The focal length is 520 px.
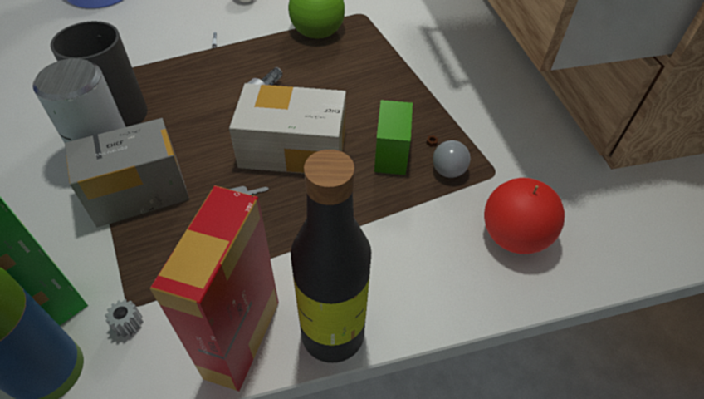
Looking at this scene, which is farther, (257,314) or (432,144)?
(432,144)

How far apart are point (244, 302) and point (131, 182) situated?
0.699 feet

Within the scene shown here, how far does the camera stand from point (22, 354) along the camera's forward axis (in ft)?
1.26

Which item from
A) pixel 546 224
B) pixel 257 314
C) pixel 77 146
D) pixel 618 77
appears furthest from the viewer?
pixel 618 77

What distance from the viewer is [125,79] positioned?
610 millimetres

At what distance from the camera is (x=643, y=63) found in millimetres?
531

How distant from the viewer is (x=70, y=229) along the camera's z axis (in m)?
0.56

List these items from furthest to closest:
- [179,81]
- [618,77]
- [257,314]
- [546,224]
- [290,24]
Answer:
[290,24] > [179,81] > [618,77] > [546,224] > [257,314]

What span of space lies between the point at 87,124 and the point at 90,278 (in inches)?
6.26

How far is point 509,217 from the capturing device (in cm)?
50.2

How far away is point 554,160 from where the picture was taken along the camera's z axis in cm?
63.4

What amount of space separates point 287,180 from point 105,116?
0.677ft

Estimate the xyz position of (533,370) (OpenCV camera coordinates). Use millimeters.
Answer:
(388, 365, 1104)

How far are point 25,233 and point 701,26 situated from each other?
60.9 cm

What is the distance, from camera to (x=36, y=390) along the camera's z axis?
420mm

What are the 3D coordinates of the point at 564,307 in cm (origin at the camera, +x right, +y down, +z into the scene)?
(20.9, 10.6, 50.9)

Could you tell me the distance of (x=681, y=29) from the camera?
0.49 meters

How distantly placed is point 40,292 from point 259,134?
0.26 metres

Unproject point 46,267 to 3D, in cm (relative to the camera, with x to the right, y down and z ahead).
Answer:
(-25.8, 5.7, 43.5)

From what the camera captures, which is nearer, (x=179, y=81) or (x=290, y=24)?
(x=179, y=81)

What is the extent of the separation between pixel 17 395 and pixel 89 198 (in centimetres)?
19.1

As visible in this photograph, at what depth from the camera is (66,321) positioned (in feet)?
1.61

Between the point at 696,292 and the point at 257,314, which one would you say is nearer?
the point at 257,314
